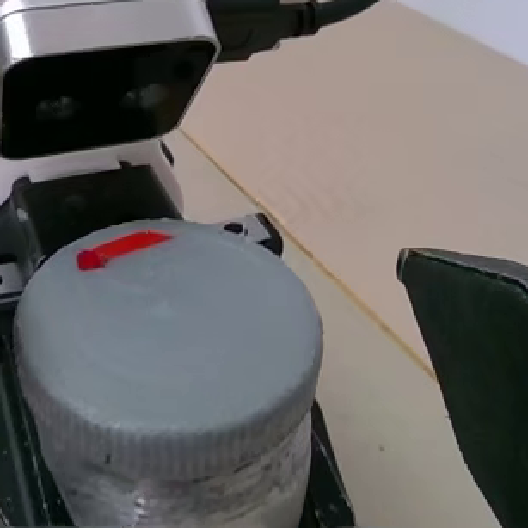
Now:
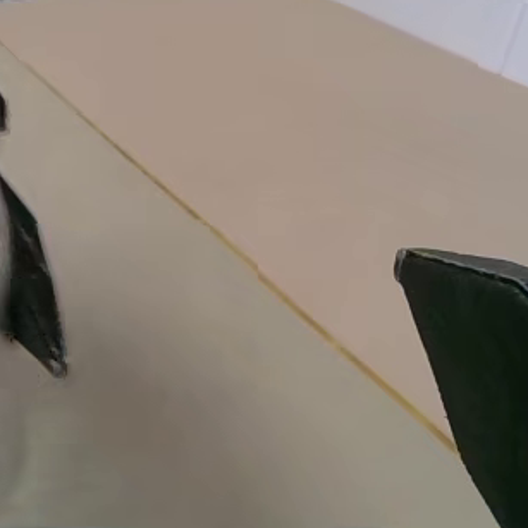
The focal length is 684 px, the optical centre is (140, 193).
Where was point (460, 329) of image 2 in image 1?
on the gripper
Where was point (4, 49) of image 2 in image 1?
hidden
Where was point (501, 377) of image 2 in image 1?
on the gripper
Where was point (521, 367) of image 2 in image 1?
on the gripper
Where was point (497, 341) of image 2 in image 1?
on the gripper
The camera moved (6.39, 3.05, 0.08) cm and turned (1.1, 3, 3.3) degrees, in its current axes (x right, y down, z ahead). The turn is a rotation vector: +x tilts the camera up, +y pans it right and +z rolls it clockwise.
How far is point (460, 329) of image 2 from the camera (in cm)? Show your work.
Match in image 1: it moves with the camera, so can't triangulate
Depth by eye ~ 8.5 cm
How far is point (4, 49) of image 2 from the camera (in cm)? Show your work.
Match in image 1: hidden, so can't triangulate
Depth by eye ~ 67.0 cm
